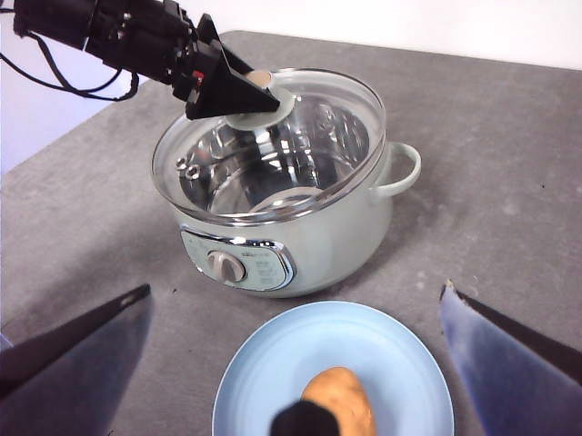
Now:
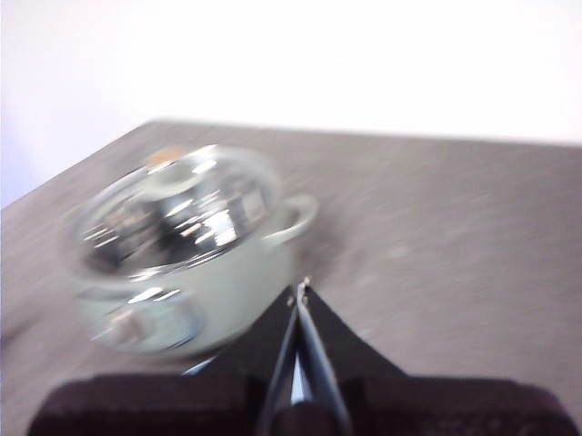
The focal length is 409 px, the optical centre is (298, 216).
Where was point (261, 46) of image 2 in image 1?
out of view
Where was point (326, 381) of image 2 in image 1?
on the gripper
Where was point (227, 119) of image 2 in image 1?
[312, 31]
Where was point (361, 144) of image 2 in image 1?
[469, 72]
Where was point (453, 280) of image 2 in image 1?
[575, 249]
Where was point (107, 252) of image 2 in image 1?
[199, 184]
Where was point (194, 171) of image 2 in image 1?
[285, 99]
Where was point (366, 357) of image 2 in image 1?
on the gripper
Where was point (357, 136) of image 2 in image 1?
[465, 61]
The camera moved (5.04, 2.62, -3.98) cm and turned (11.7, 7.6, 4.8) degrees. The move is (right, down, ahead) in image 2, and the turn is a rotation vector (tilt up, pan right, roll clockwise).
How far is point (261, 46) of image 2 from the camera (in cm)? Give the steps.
Same point in image 1: out of view, so can't triangulate
Depth by eye: about 82.3 cm
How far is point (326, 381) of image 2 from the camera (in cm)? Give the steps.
Same point in image 1: it moves with the camera, so can't triangulate
Depth by eye: about 8.4 cm
